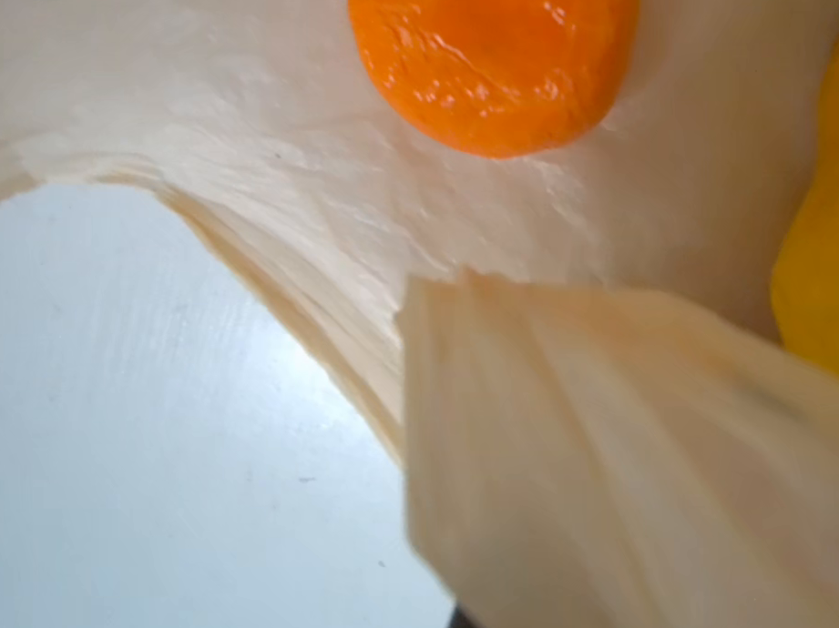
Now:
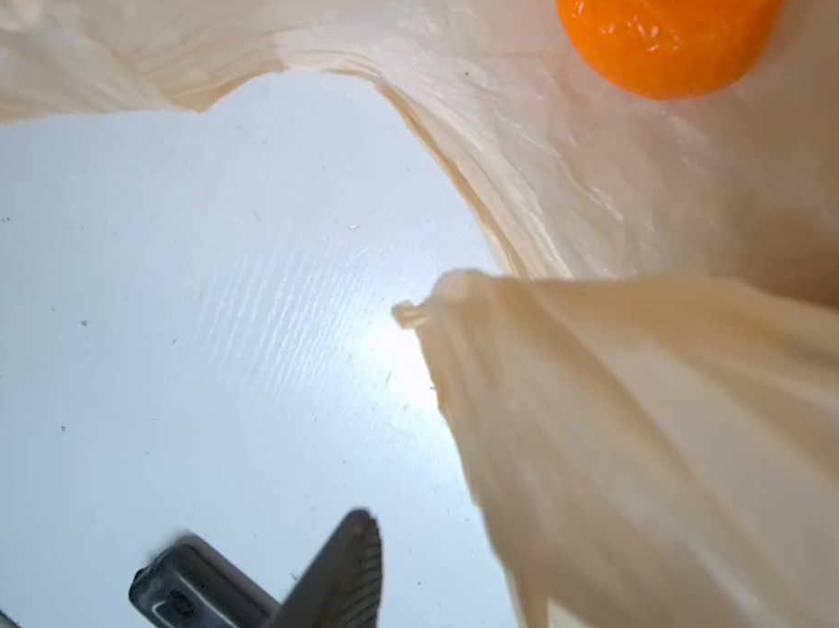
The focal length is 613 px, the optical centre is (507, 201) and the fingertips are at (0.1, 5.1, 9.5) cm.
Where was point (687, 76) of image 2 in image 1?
[535, 136]
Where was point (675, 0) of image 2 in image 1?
[502, 51]
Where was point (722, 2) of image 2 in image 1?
[559, 48]
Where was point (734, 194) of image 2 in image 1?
[617, 244]
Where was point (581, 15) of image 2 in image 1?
[393, 83]
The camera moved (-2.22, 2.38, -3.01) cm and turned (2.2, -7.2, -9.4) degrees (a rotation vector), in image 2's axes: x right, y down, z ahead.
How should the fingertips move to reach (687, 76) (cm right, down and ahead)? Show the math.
Match in image 1: (535, 136)
Lens distortion: small
Corrected for the turn = (535, 136) rotated by (-2.2, 7.2, 9.4) degrees = (621, 171)
Parallax in y = 171 − 76 = 95 px
Pixels from centre = 171 − 201 = -30 px
Depth = (focal length × move down − pixels from centre × move ahead) ÷ parallax = (613 × 2.38 − (-30) × (-3.01)) ÷ 95 = (1458.94 − 90.3) ÷ 95 = 1368.64 ÷ 95 = 14.4 cm
Right of the camera ≈ 4.2 cm
Down from the camera ≈ -2.7 cm
From the fingertips = (right, down, depth) − fingertips = (4.2, -2.7, 14.4) − (0.1, 5.1, 9.5) = (4.1, -7.8, 4.9) cm
Between the fingers? no
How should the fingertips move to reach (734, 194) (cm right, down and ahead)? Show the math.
Match in image 1: (617, 244)
Lens distortion: small
Corrected for the turn = (617, 244) rotated by (-2.2, 7.2, 9.4) degrees = (688, 294)
Parallax in y = 294 − 194 = 100 px
Pixels from centre = 294 − 201 = 93 px
Depth = (focal length × move down − pixels from centre × move ahead) ÷ parallax = (613 × 2.38 − 93 × (-3.01)) ÷ 100 = (1458.94 − (-279.93)) ÷ 100 = 1738.87 ÷ 100 = 17.4 cm
Right of the camera = (x − centre x) × depth ÷ focal length = (734 − 507) × 17.4 ÷ 613 = 6.4 cm
Down from the camera = (y − centre y) × depth ÷ focal length = (194 − 201) × 17.4 ÷ 613 = -0.2 cm
From the fingertips = (right, down, depth) − fingertips = (6.4, -0.2, 17.4) − (0.1, 5.1, 9.5) = (6.3, -5.3, 7.9) cm
Between the fingers? no
